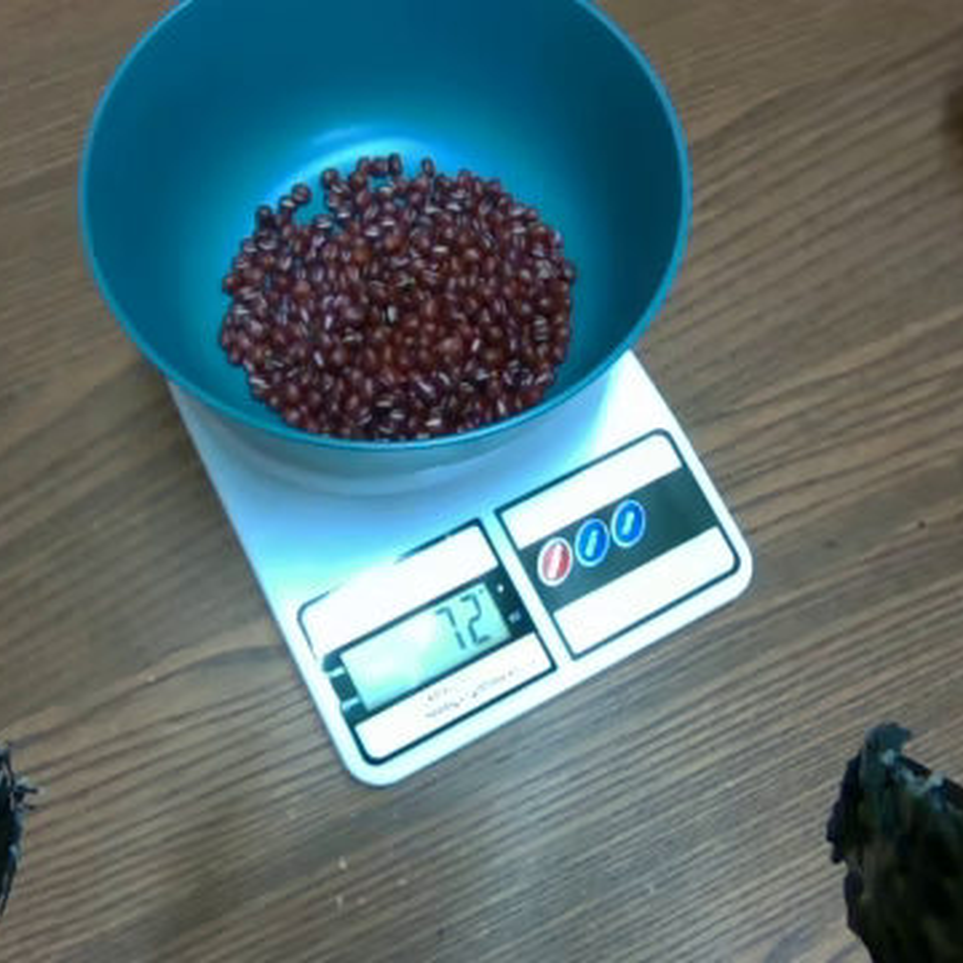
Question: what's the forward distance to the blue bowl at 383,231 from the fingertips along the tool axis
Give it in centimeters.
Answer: 23.5 centimeters

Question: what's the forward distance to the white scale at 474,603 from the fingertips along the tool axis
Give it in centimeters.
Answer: 16.8 centimeters

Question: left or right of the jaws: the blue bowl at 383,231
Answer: Left

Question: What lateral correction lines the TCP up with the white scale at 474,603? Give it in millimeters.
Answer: 12 millimeters right

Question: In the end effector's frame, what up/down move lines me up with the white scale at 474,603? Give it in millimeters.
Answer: 89 millimeters down

